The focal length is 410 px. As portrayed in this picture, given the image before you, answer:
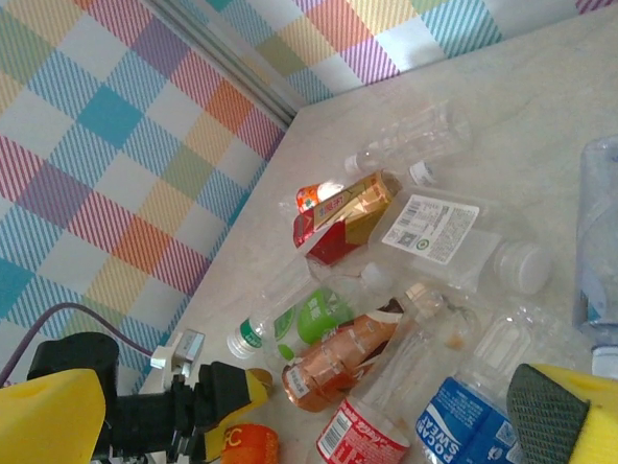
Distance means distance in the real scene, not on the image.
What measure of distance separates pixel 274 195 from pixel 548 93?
18.46 inches

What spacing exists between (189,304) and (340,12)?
1.875 feet

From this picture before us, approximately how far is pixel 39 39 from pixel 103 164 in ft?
0.737

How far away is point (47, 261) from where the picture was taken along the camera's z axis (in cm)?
69.4

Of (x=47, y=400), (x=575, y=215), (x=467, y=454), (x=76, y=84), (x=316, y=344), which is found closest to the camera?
(x=47, y=400)

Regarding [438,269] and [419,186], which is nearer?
[438,269]

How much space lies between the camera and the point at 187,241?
33.22 inches

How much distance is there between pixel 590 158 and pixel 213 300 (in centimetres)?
58.6

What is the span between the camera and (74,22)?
702mm

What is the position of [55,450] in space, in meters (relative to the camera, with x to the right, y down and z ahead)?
(-0.048, 0.042, 0.076)

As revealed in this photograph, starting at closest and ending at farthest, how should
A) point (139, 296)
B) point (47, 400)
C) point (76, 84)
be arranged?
point (47, 400) → point (76, 84) → point (139, 296)

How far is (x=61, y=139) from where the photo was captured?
0.698 m

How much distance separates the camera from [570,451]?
7.4 cm

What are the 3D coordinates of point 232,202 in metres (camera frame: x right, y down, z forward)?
(-0.169, -0.065, 0.901)

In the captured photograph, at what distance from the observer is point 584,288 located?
271 mm

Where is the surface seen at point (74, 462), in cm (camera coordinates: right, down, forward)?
(-4.8, 4.7, 8.2)

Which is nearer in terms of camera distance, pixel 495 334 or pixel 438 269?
pixel 495 334

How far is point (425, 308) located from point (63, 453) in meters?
0.330

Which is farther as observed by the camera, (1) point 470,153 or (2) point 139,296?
(2) point 139,296

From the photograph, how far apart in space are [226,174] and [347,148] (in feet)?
1.065

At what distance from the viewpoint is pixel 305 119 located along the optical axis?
85.8cm

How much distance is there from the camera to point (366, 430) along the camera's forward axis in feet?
1.021

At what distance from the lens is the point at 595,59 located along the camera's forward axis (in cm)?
42.0
